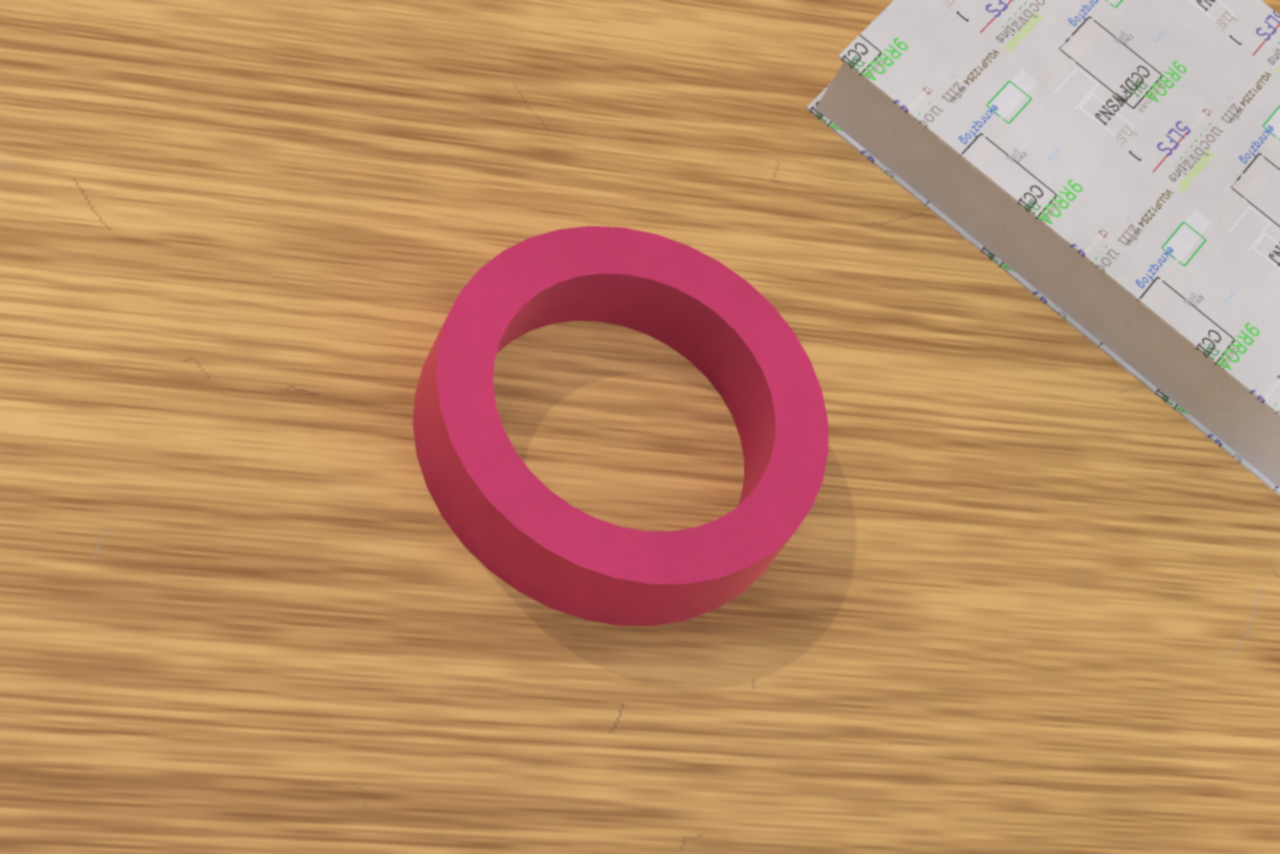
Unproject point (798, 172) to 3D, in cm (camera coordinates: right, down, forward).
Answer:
(4.5, -7.2, 84.4)

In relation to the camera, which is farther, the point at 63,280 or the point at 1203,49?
the point at 1203,49

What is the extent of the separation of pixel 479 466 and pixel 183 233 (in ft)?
0.345

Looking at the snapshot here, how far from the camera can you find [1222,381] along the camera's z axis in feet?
2.717

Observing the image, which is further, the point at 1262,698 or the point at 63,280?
the point at 1262,698

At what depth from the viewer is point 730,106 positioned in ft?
2.783

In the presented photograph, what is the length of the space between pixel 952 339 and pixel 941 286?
0.018m

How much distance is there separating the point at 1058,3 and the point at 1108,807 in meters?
0.246

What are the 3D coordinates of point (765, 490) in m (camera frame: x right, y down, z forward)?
(0.032, 0.016, 0.756)

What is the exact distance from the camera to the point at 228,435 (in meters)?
0.743

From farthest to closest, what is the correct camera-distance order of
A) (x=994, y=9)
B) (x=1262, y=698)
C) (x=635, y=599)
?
1. (x=994, y=9)
2. (x=1262, y=698)
3. (x=635, y=599)

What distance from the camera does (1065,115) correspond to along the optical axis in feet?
2.793

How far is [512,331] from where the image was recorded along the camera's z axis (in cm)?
77.5

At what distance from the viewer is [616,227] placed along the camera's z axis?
78.3cm

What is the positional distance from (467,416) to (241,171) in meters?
0.101

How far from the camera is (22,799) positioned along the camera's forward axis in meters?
0.679

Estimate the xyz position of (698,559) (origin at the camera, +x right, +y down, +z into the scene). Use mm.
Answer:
(15, 33, 740)

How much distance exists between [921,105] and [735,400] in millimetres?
109

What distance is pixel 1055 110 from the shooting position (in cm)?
85.1

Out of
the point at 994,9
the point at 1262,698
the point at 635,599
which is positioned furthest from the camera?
the point at 994,9

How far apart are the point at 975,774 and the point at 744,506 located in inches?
3.63

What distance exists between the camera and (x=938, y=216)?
2.795 ft

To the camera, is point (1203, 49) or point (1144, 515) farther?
point (1203, 49)
